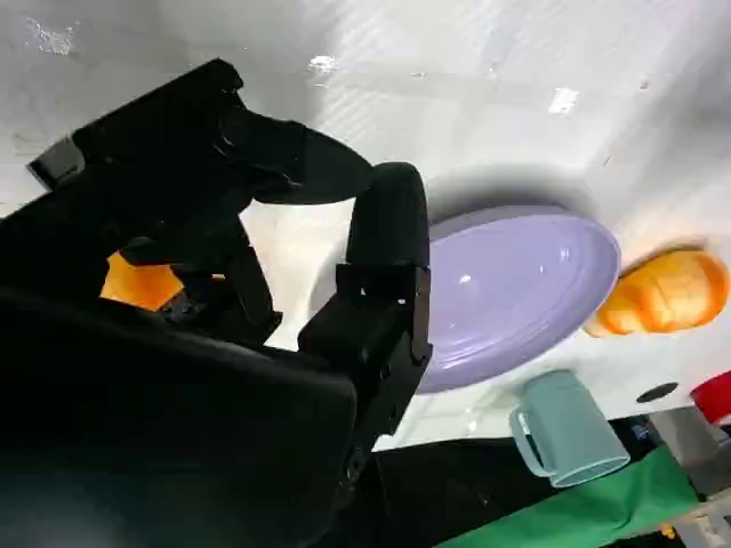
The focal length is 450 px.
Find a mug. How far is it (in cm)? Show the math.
Position in the image: (565, 428)
Edges: (528, 382), (591, 480)
Apparent size = sqrt((591 - 528)**2 + (480 - 382)**2) = 117 px
Real size ~ 10.8 cm
Distance = focal length * real size / apparent size = 450 * 10.8 / 117 = 41.5 cm
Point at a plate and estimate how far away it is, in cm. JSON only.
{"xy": [514, 291], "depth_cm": 31.0}
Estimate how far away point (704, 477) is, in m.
1.662
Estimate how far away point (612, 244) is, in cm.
25.9
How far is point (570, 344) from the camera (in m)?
0.414
